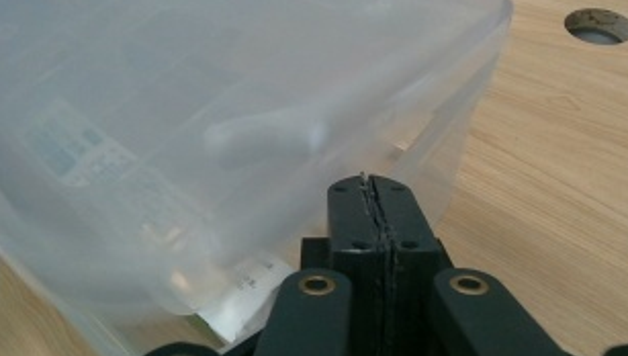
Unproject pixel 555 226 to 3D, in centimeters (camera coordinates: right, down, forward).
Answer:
(13.0, 2.6, 23.4)

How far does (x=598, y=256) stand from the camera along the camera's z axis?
22.1cm

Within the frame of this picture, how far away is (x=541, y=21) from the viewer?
1.152 ft

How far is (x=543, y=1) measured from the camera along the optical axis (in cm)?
36.9

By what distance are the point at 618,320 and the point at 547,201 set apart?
70mm

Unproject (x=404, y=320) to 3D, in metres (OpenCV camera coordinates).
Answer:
(0.017, 0.028, 0.085)

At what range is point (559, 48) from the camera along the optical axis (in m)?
0.328

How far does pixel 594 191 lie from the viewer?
9.67 inches

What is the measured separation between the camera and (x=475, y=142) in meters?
0.278

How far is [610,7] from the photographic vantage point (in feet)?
1.161

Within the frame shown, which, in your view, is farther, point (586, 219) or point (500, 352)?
point (586, 219)

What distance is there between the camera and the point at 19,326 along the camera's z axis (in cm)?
23.2

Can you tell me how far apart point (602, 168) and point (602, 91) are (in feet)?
0.235

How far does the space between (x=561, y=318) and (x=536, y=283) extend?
0.019m

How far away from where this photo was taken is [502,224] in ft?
0.785

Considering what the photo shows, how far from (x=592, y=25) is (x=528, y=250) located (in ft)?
0.729

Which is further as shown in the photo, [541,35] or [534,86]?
[541,35]

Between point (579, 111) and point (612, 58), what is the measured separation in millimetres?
67

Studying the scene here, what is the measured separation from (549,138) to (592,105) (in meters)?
0.045

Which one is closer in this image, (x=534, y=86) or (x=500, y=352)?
(x=500, y=352)

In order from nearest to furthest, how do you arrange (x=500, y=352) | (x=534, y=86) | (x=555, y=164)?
(x=500, y=352)
(x=555, y=164)
(x=534, y=86)

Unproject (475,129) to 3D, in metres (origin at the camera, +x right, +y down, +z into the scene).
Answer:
(0.105, -0.031, 0.285)

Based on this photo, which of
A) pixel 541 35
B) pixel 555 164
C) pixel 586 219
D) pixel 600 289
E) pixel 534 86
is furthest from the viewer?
pixel 541 35
